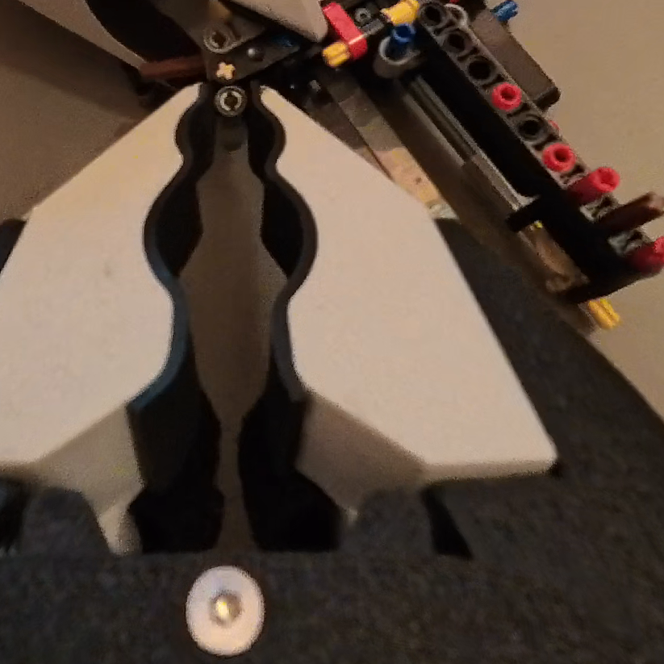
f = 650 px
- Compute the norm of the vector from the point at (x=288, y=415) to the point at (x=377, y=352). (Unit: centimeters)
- 1.3 centimeters
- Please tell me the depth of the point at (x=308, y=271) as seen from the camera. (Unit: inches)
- 3.4 inches
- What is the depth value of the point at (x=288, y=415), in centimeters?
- 7.7 centimeters
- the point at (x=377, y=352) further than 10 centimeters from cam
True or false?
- False
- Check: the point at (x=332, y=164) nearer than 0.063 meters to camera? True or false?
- False
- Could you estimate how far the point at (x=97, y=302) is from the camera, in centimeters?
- 8.0 centimeters
